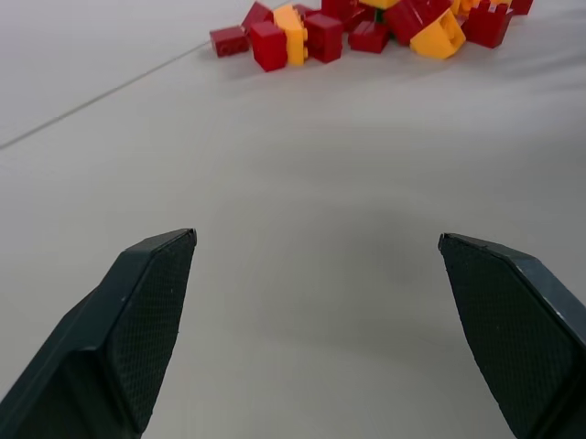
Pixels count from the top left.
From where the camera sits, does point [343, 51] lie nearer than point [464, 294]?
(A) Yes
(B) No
B
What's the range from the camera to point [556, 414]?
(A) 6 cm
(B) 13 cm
A
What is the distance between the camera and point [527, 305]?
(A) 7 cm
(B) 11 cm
A
